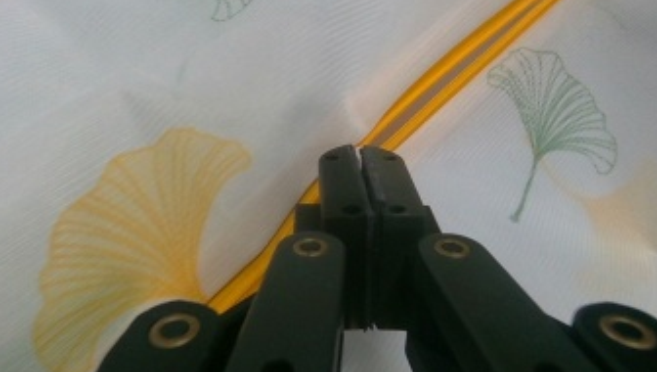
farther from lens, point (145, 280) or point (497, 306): point (145, 280)
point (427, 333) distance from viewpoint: 7.2 centimeters
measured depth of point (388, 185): 9.0 centimeters
